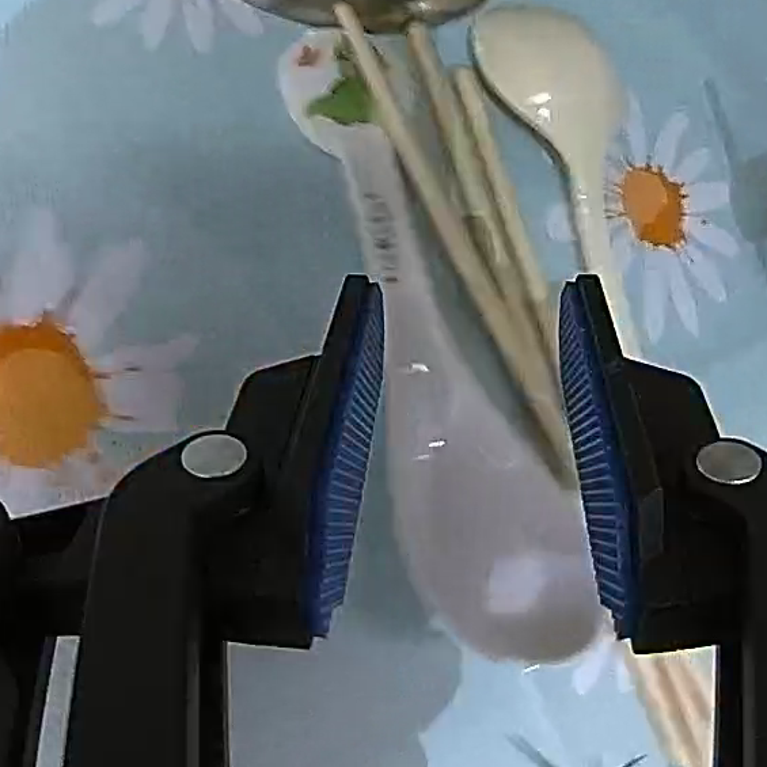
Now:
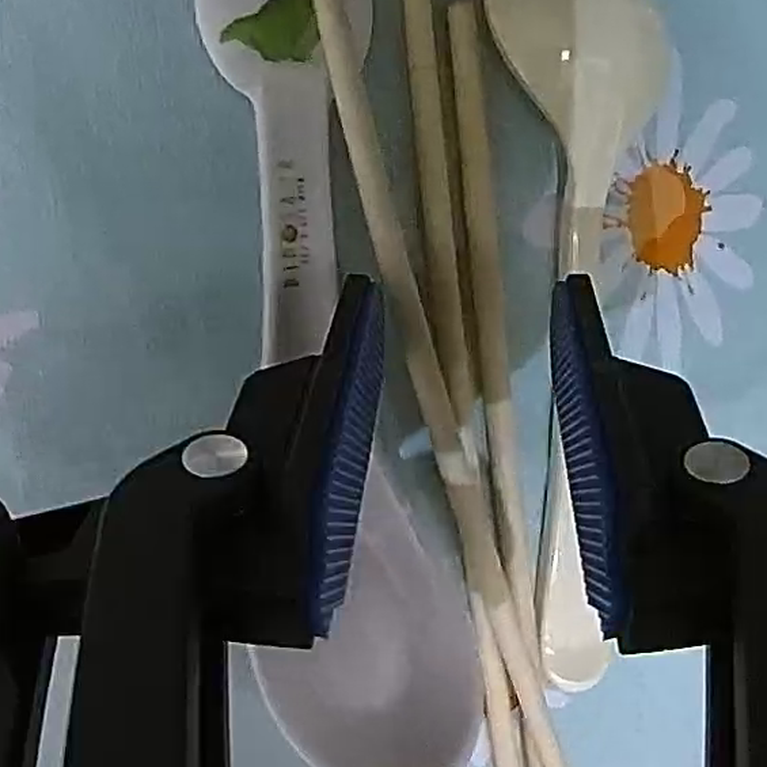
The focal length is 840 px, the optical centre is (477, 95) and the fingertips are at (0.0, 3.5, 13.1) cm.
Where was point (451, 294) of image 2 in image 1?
[508, 277]
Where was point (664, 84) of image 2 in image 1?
[625, 107]
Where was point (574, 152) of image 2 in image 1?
[572, 166]
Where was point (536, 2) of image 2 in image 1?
[517, 60]
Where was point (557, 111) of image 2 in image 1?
[554, 137]
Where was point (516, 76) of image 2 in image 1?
[518, 115]
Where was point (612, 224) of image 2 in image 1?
[614, 216]
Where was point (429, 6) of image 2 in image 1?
[442, 73]
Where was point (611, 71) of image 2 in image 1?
[583, 103]
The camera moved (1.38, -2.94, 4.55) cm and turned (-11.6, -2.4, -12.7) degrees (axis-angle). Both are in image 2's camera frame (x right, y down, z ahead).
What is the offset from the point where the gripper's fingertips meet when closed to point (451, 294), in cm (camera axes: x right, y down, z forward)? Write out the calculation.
In image 1: (508, 277)
Lens distortion: small
Corrected for the turn = (508, 277) rotated by (11.6, 2.4, 12.7) degrees = (521, 112)
Parallax in y = 112 - 294 = -182 px
Pixels from centre = 112 - 95 = 17 px
Depth = (focal length · move down - pixels from centre · move ahead) / parallax = (840 · (-2.94) - 17 · 4.55) / (-182) = (-2469.6 - 77.35) / (-182) = -2546.95 / (-182) = 14.0 cm
Right of the camera = (x - centre x) · depth / focal length = (451 - 477) · 14.0 / 840 = -0.4 cm
Down from the camera = (y - centre y) · depth / focal length = (294 - 95) · 14.0 / 840 = 3.3 cm
Offset = (right, down, depth) - fingertips = (-0.4, 3.3, 14.0) - (0.0, 3.5, 13.1) = (-0.4, -0.2, 0.9) cm
Between the fingers? maybe
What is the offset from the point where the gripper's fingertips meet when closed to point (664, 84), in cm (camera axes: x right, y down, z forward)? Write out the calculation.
In image 1: (625, 107)
Lens distortion: small
Corrected for the turn = (625, 107) rotated by (11.6, 2.4, 12.7) degrees = (676, -27)
Parallax in y = -27 - 84 = -111 px
Pixels from centre = -27 - 95 = -122 px
Depth = (focal length · move down - pixels from centre · move ahead) / parallax = (840 · (-2.94) - (-122) · 4.55) / (-111) = (-2469.6 - (-555.1)) / (-111) = -1914.5 / (-111) = 17.2 cm
Right of the camera = (x - centre x) · depth / focal length = (664 - 477) · 17.2 / 840 = 3.8 cm
Down from the camera = (y - centre y) · depth / focal length = (84 - 95) · 17.2 / 840 = -0.2 cm
Offset = (right, down, depth) - fingertips = (3.8, -0.2, 17.2) - (0.0, 3.5, 13.1) = (3.8, -3.7, 4.1) cm
Between the fingers? no
